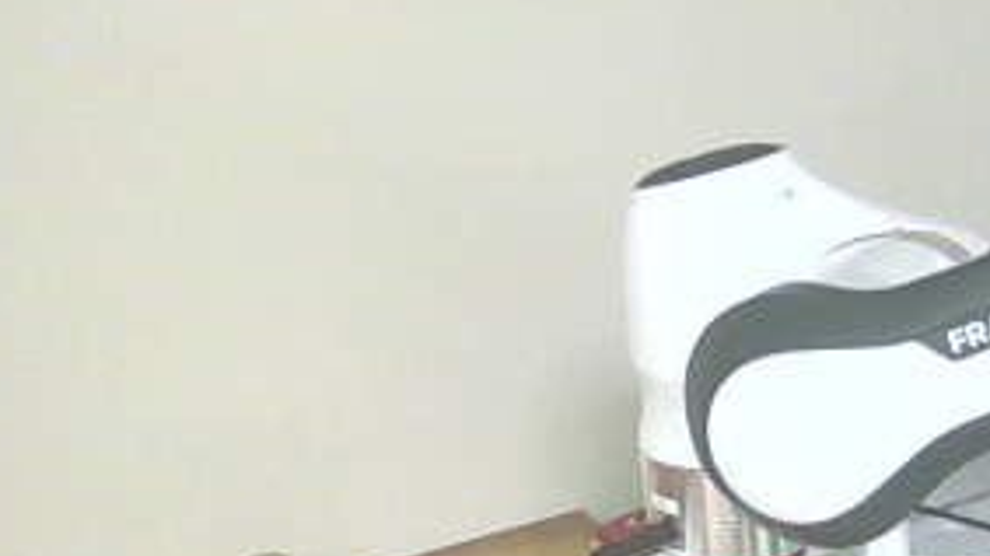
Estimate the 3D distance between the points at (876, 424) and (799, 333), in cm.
4.1
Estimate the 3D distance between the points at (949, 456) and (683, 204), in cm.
17.3
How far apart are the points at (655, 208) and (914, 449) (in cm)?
17.6
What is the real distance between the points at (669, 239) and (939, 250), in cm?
11.1
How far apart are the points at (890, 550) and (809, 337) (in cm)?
25.8
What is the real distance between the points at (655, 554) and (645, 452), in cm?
4.7
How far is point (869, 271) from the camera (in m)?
0.529
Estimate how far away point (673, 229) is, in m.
0.582
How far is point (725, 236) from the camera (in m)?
0.579
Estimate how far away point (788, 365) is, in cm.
48.4
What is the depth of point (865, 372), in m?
0.476
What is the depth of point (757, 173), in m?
0.579
